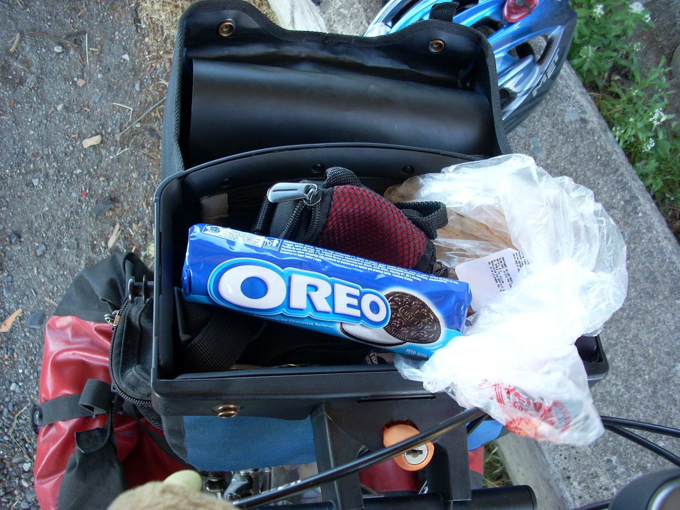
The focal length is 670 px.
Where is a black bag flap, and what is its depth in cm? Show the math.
Pixel: (326, 111)
Endpoints: (193, 106), (492, 120)
Size in the image = sqrt((492 - 193)^2 + (120 - 106)^2) = 299 px
Actual size ≈ 21.0 cm
Depth = focal length * actual size / size in the image = 670 * 21.0 / 299 = 47.1 cm
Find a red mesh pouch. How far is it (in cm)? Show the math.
Pixel: (354, 220)
Endpoints: (263, 204), (434, 236)
Size in the image = sqrt((434 - 263)^2 + (236 - 204)^2) = 174 px
Actual size ≈ 10.8 cm
Depth = focal length * actual size / size in the image = 670 * 10.8 / 174 = 41.6 cm
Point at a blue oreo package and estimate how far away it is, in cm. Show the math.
Pixel: (323, 291)
Endpoints: (186, 258), (464, 321)
Size in the image = sqrt((464 - 186)^2 + (321 - 258)^2) = 285 px
Actual size ≈ 16.3 cm
Depth = focal length * actual size / size in the image = 670 * 16.3 / 285 = 38.3 cm
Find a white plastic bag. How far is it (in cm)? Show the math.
Pixel: (536, 303)
Endpoints: (516, 154), (539, 438)
Size in the image = sqrt((539 - 516)^2 + (438 - 154)^2) = 285 px
Actual size ≈ 16.9 cm
Depth = focal length * actual size / size in the image = 670 * 16.9 / 285 = 39.7 cm
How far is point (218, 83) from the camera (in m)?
0.450
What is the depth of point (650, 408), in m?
0.640
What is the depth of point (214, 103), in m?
0.450
